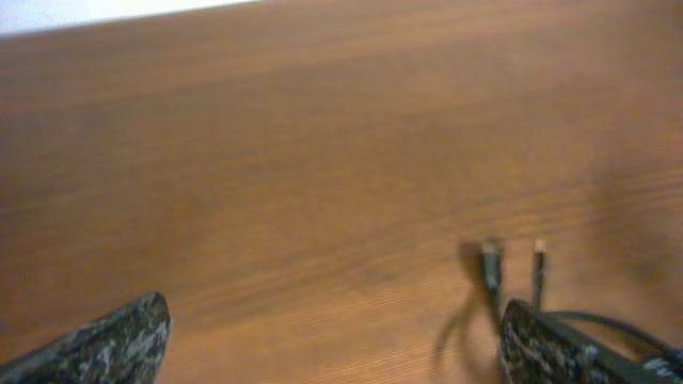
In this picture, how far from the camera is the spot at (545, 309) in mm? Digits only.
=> 283
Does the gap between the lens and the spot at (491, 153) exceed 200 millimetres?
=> yep
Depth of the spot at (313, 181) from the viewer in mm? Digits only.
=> 342
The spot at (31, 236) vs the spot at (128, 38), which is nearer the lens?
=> spot at (31, 236)
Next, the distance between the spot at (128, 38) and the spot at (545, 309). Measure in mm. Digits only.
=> 561
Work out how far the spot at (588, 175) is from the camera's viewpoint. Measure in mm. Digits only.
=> 348
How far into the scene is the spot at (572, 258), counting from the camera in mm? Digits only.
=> 305
